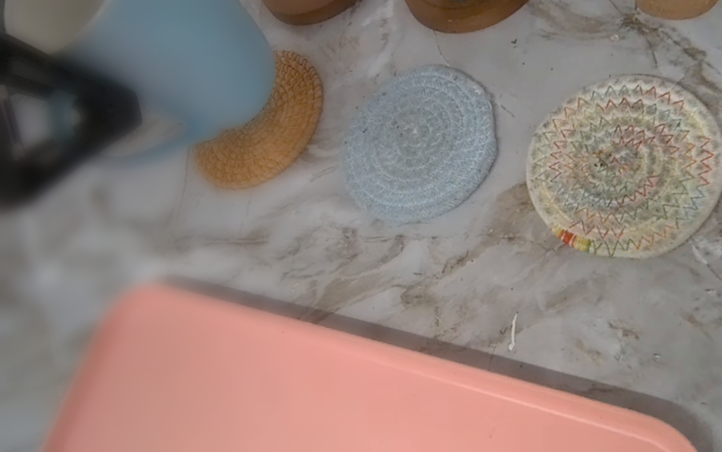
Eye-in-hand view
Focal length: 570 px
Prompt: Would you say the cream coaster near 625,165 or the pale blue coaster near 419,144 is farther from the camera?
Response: The pale blue coaster

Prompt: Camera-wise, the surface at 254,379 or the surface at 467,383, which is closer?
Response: The surface at 467,383

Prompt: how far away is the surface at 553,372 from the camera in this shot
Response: 27.2 cm

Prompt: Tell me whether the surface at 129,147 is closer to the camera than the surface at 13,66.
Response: No

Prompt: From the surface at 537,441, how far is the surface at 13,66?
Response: 26.3 cm

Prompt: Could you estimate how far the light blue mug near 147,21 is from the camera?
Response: 29.0 cm

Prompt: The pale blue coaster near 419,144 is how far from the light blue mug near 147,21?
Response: 15.3 cm

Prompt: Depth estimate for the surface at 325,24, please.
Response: 45.6 cm

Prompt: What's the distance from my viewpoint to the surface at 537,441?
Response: 26.0 cm

